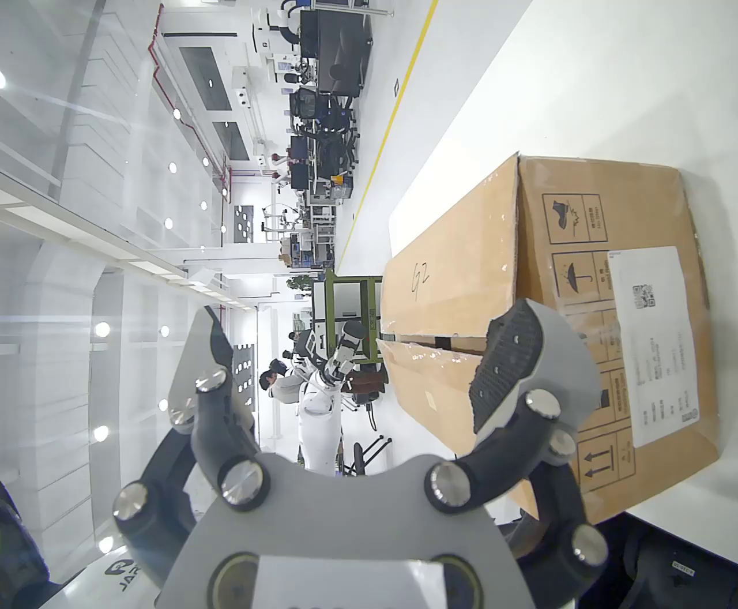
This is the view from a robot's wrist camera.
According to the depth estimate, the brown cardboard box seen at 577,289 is 0.17 m from the camera.
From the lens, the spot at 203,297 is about 6.57 m away.
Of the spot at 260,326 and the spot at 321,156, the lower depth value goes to the spot at 321,156.
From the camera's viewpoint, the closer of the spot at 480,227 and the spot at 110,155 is the spot at 480,227.
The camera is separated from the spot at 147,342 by 4.72 m.
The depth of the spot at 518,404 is 0.07 m.
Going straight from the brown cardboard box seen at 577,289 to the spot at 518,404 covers 0.14 m.
